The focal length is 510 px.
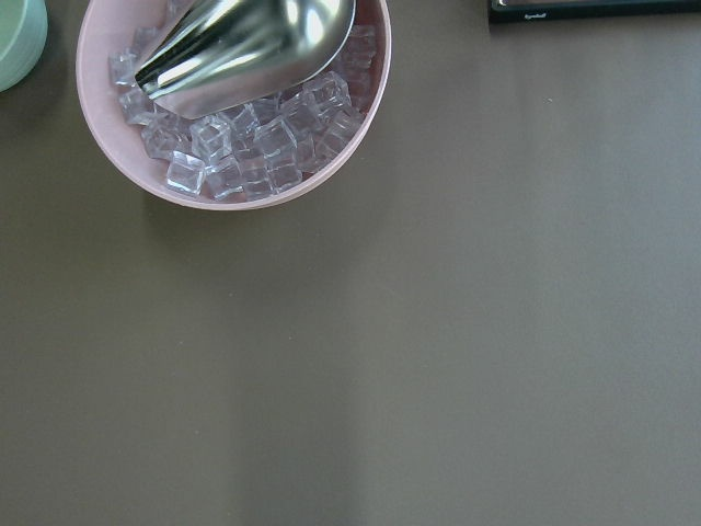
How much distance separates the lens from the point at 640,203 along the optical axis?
0.37m

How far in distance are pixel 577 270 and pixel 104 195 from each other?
0.37 meters

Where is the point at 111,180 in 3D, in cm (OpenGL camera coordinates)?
(-19.6, 6.6, -41.2)

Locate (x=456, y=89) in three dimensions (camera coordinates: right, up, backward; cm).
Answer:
(8.0, 13.3, -39.1)

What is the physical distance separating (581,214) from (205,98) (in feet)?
0.91

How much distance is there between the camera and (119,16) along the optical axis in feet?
1.12

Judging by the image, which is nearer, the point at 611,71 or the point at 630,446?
the point at 630,446

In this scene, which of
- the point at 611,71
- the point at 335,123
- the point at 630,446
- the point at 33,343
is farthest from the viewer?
the point at 33,343

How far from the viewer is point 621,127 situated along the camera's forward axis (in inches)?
14.81

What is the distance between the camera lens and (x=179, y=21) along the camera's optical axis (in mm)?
315

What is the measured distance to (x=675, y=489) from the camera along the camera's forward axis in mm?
351

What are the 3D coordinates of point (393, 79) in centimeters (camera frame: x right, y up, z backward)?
(3.3, 14.2, -39.6)

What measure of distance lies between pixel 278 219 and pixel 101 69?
15.6 centimetres

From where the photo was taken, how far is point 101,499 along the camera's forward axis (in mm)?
389

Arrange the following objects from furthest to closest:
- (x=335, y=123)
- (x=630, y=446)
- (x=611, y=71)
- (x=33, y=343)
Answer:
(x=33, y=343) → (x=611, y=71) → (x=630, y=446) → (x=335, y=123)

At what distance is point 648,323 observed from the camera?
362mm

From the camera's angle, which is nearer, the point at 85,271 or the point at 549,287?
the point at 549,287

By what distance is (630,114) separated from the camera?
0.38 m

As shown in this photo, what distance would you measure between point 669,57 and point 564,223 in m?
0.15

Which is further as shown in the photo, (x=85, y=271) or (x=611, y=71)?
(x=85, y=271)

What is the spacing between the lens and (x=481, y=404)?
0.37 m

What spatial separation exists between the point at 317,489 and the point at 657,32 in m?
0.43

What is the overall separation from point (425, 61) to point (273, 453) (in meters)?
0.32
